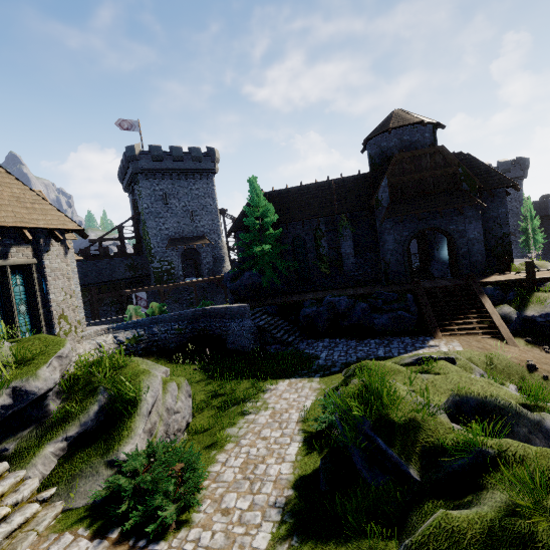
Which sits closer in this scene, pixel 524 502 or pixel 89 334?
pixel 524 502

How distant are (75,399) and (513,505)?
900 centimetres

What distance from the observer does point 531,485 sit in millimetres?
4406

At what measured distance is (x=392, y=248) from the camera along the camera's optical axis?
75.2ft

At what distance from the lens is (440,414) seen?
6735mm

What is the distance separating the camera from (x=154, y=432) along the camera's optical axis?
832cm

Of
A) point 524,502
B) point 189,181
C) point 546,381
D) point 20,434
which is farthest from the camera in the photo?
point 189,181

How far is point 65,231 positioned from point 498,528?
17.8 metres

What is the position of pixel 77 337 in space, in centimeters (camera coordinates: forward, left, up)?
(1492, 930, -293)

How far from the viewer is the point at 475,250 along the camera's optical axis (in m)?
21.8

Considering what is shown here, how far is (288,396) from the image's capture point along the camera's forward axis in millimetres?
11973

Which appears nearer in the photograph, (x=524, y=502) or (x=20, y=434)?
(x=524, y=502)

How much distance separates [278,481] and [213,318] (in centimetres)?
1386

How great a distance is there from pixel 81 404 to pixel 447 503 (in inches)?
316

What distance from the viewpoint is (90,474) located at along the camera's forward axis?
269 inches

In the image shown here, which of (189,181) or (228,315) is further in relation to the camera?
(189,181)

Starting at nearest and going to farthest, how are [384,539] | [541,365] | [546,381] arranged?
[384,539], [546,381], [541,365]

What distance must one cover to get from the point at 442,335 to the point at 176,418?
13.9m

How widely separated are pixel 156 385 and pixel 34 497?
330cm

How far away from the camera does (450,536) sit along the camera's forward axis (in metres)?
4.32

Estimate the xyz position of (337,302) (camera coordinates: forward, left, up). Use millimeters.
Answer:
(20212, -3881, -1682)

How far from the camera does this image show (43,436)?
7.30m

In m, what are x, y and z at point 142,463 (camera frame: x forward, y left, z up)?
(6.97, 2.88, -4.05)
